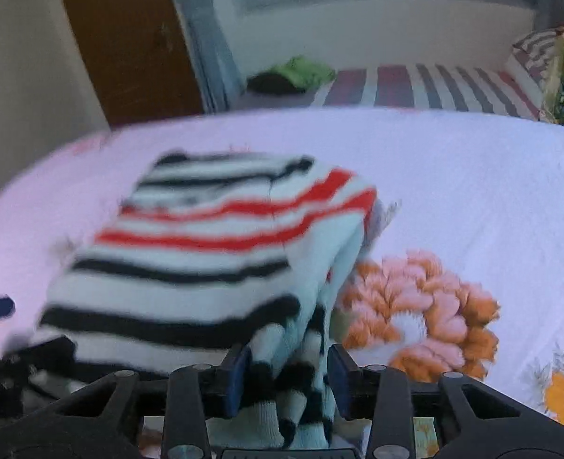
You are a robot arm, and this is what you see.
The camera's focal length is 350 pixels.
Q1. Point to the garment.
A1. [219, 253]

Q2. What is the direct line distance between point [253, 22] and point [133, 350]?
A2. The distance is about 1912 mm.

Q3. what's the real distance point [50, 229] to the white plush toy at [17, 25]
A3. I can't tell, because I don't see any white plush toy.

